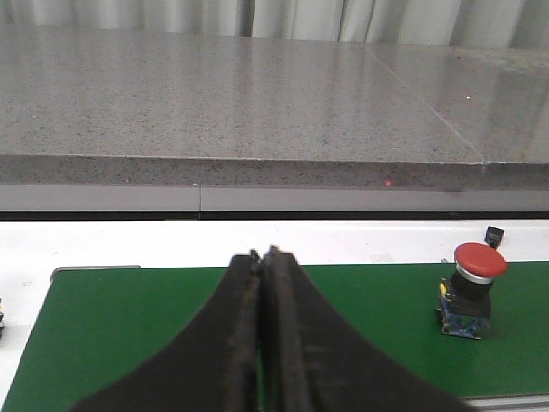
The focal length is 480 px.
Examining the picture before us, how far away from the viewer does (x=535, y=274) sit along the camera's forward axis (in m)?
0.489

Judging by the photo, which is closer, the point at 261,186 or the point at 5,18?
the point at 261,186

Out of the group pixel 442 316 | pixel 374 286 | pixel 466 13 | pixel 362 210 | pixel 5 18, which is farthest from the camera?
pixel 466 13

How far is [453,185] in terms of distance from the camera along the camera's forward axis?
65.1cm

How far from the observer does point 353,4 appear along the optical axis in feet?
3.728

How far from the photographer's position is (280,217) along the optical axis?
0.666 meters

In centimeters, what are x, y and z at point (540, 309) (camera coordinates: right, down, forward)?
(23.9, 9.2, 44.6)

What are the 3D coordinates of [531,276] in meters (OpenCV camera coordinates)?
(0.252, 0.069, 0.485)

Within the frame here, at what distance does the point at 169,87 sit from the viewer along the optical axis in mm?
786

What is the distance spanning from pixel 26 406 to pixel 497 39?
1322 millimetres

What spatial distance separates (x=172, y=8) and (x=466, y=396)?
3.310ft

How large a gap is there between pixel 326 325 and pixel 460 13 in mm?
1335

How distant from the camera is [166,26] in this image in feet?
3.660

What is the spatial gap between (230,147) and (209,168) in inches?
1.66

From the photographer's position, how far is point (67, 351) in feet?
1.209

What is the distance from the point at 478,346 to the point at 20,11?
1142 mm

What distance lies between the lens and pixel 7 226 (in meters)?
0.595

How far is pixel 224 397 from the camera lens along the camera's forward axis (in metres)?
0.062

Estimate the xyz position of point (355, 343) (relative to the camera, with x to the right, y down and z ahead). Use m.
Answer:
(0.013, 0.022, 0.078)

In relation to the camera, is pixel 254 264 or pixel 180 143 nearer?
pixel 254 264

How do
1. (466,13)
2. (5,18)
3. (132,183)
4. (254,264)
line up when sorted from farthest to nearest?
(466,13), (5,18), (132,183), (254,264)

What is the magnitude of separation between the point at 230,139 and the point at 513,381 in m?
0.416
